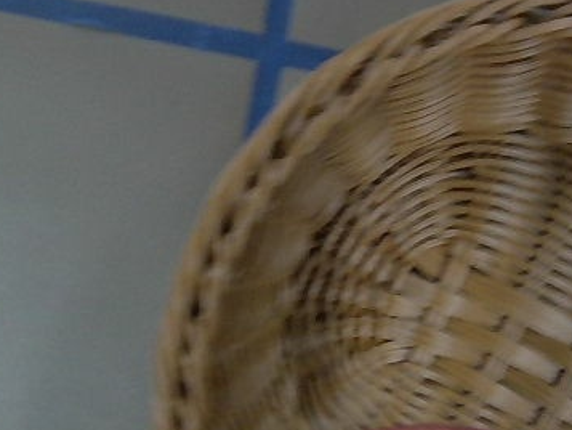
The distance between the lens and the spot at (92, 64) is 28.7 cm.
The spot at (82, 121) has a depth from the camera of 28.9 cm.
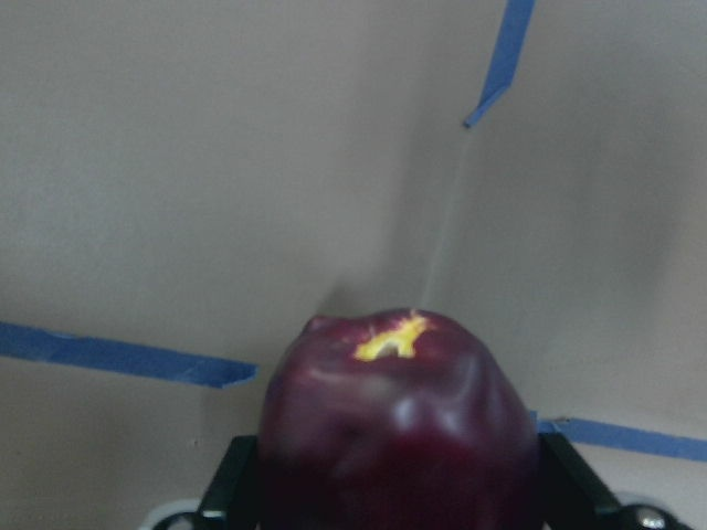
The distance between the lens and the spot at (361, 392) is 14.8 cm.
The spot at (261, 101) has a depth from the camera of 15.9 cm.
